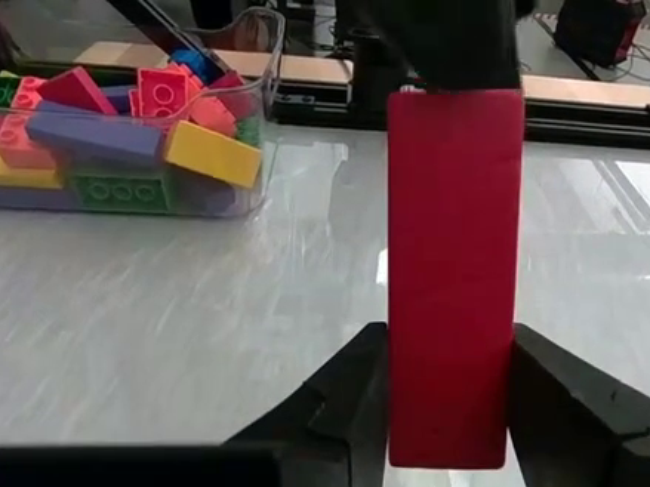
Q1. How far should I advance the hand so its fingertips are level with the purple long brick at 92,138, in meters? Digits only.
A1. 0.220

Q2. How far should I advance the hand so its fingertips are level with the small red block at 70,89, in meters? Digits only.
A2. 0.242

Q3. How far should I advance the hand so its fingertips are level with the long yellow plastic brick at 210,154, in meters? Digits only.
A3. 0.243

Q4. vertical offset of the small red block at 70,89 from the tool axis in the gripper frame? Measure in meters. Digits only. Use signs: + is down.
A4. -0.053

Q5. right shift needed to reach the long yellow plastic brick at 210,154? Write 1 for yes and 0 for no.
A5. 0

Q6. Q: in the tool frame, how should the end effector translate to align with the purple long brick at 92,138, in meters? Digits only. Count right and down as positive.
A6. -0.203, -0.024

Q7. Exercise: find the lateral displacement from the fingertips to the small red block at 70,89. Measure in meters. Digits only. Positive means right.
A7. -0.225

